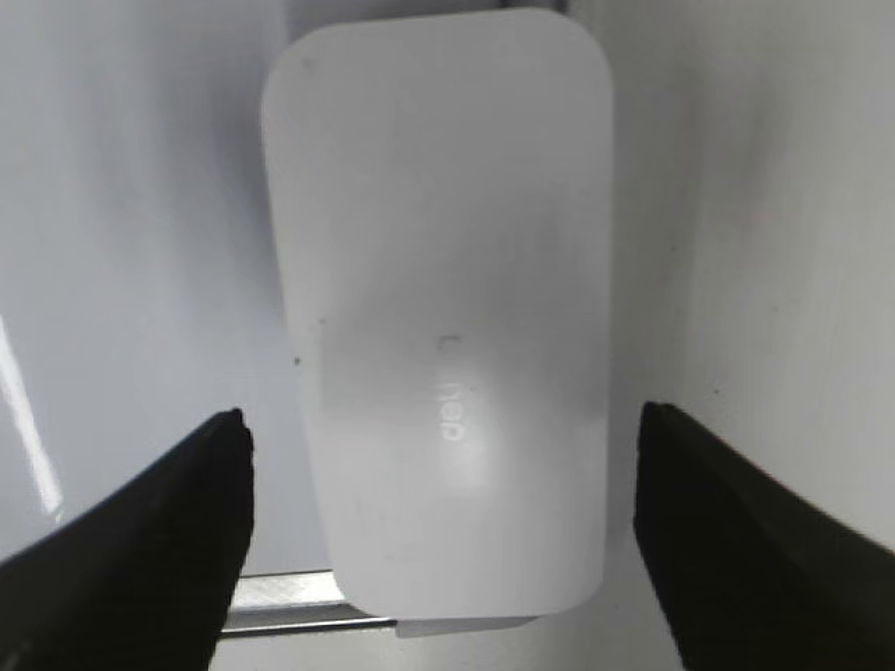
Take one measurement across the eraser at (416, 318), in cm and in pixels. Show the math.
Actual span ≈ 6.3 cm
Endpoints: (287, 318), (609, 318)
Span in pixels = 609 - 287 = 322 px
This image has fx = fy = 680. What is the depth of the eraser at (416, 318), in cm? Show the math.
Distance from the camera = focal length · actual span / span in pixels = 680 · 6.3 / 322 = 13.3 cm
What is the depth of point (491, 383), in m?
0.138
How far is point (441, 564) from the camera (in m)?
0.155
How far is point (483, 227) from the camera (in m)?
0.128
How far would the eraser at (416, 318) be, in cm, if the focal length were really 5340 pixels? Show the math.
Distance from the camera = focal length · actual span / span in pixels = 5340 · 6.3 / 322 = 104.5 cm
